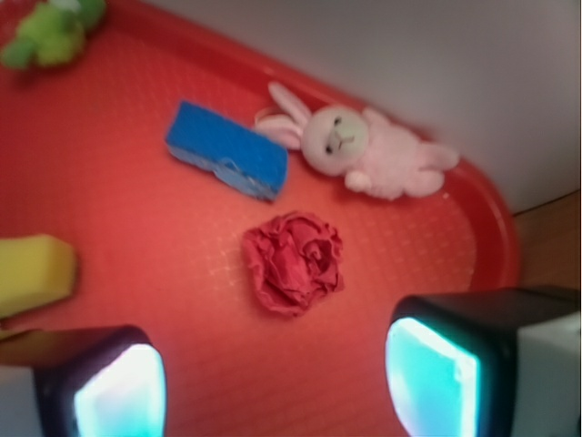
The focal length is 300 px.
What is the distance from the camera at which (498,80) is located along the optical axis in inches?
5.14

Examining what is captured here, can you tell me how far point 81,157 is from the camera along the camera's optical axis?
0.526 ft

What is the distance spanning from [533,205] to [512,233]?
2.3 centimetres

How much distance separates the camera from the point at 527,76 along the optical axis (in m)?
0.123

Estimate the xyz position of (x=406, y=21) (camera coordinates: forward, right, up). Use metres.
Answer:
(0.131, 0.060, 0.093)

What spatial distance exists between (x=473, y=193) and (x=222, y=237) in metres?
0.151

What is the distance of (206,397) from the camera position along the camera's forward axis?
0.140m

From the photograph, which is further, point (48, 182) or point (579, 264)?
point (48, 182)

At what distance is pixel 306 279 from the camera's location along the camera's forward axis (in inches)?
4.66

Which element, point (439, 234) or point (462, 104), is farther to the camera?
point (439, 234)

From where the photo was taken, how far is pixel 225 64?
0.586 feet

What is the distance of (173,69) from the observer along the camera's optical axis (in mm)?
182

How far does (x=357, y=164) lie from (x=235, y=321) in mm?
101

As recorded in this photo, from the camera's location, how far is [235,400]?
5.56 inches

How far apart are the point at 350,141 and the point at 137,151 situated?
4.56 inches

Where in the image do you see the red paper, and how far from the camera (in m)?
(293,260), 0.118 m

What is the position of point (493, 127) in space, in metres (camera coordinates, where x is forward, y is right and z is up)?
(0.149, 0.114, 0.050)

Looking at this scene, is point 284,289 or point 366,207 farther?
point 366,207
